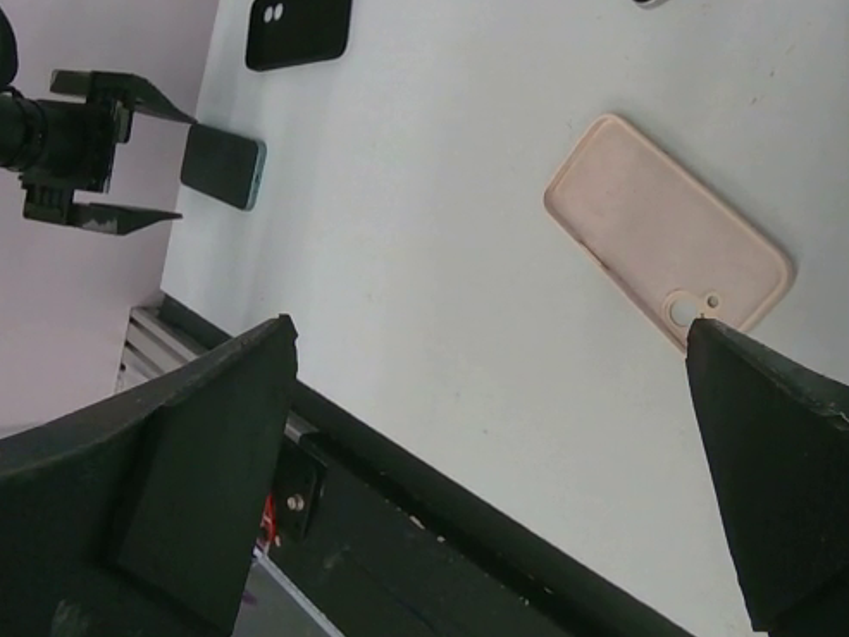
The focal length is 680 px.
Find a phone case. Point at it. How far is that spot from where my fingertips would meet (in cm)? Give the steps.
Where the fingertips would meet: at (491, 328), depth ≈ 14.9 cm
Phone case: at (670, 243), depth ≈ 38.0 cm
Forward = object depth - fingertip depth = 38.0 - 14.9 = 23.1 cm
Right of the fingertips ≈ 9.9 cm
Down from the fingertips ≈ -2.2 cm
Distance = √(forward² + right² + down²) = √(23.1² + 9.9² + (-2.2)²) = 25.2 cm
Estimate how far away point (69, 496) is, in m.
0.070
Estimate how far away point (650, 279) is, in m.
0.387
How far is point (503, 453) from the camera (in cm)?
44.4
